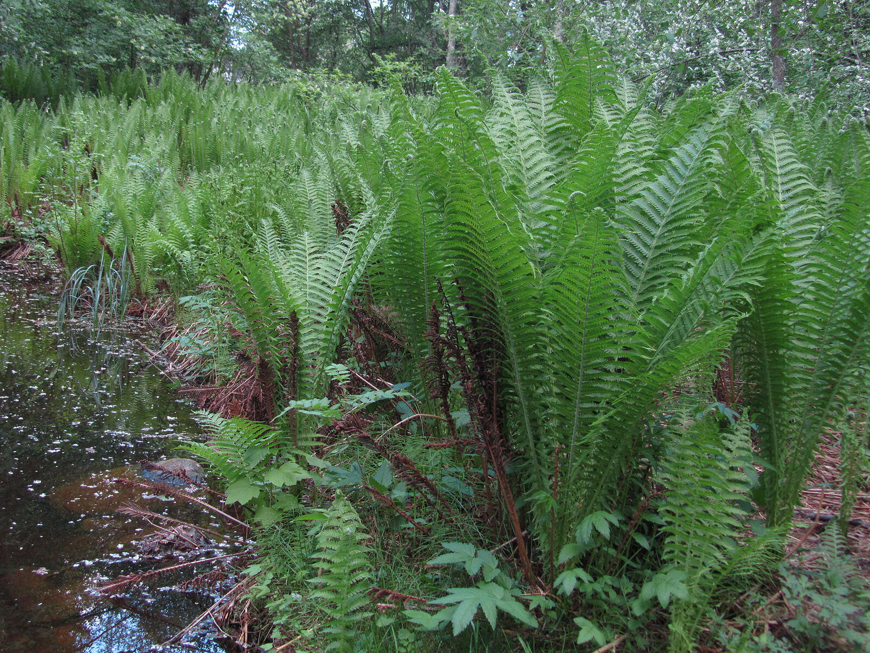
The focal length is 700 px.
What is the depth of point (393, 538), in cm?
223.2
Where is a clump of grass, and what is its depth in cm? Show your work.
Position in the image: (98, 291)
Edges: (57, 320), (130, 269)
Size in the image = √((130 - 57)² + (320 - 269)²) = 89 px
True size ≈ 53.2 cm
Distance = focal length · true size / size in the image = 700 · 53.2 / 89 = 418.4 cm
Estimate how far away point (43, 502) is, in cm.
251.5
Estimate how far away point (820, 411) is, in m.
2.026
